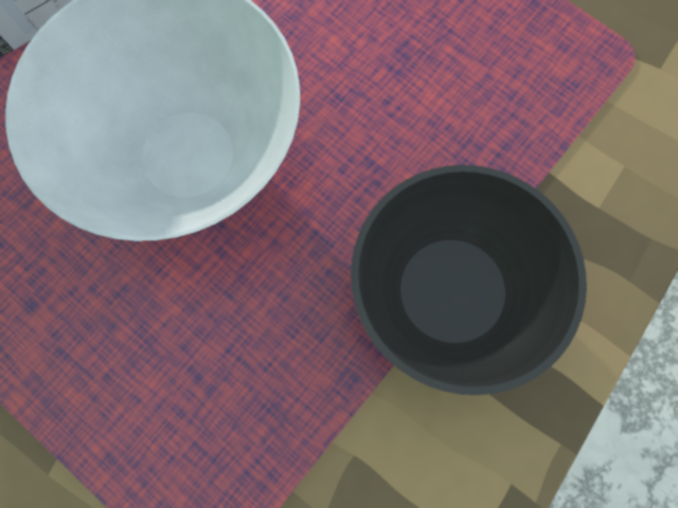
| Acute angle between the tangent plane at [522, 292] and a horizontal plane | 48° |
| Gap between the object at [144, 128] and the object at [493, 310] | 5.1 centimeters |
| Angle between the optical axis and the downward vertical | 14° |
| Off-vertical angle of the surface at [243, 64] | 34° |
